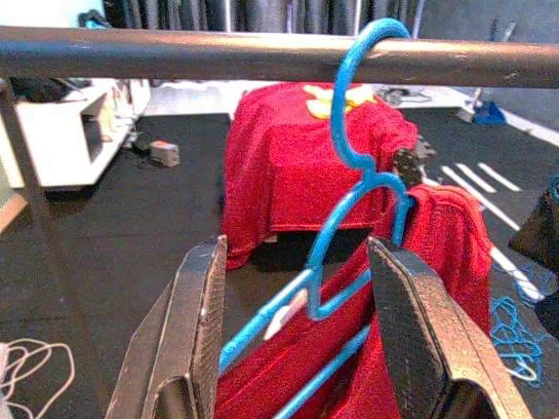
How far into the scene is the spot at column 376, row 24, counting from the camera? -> 14.5cm
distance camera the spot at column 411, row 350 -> 8.2cm
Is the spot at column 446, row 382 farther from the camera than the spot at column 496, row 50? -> no
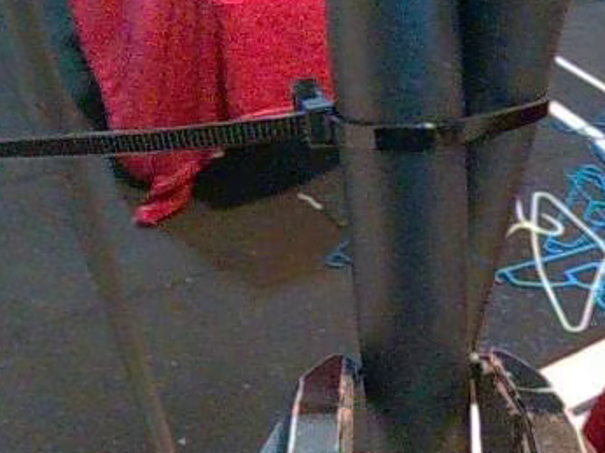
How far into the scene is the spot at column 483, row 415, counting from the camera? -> 9.6cm
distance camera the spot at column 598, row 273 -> 126.6cm
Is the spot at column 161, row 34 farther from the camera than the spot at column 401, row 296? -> yes
